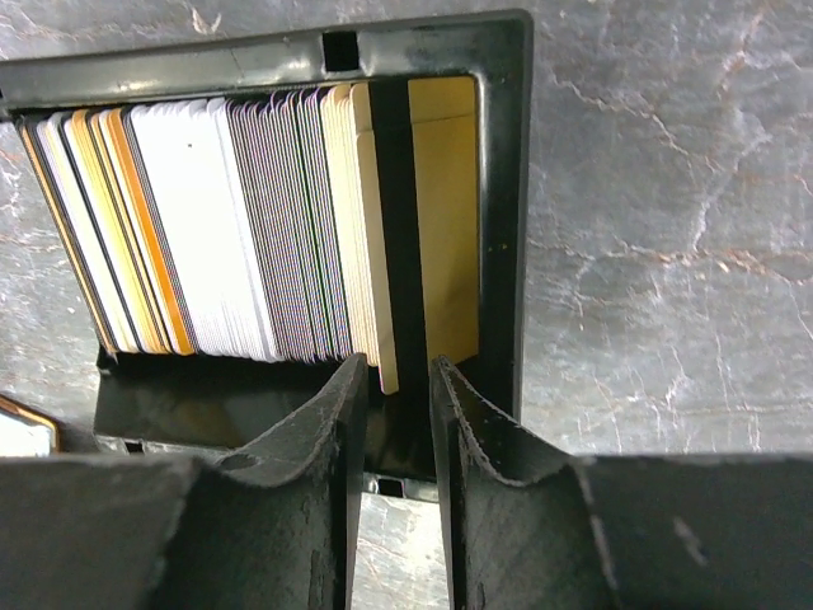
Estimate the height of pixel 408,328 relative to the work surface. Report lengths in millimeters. 47
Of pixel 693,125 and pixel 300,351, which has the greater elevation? pixel 300,351
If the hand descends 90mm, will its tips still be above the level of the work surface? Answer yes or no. no
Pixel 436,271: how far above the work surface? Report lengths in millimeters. 46
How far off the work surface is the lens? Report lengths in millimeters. 178
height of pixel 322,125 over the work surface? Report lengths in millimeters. 48
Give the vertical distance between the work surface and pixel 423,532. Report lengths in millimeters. 0
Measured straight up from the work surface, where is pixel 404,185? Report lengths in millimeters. 47
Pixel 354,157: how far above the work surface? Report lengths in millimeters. 48
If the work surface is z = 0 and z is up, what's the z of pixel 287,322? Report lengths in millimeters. 47
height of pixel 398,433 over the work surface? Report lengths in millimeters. 58
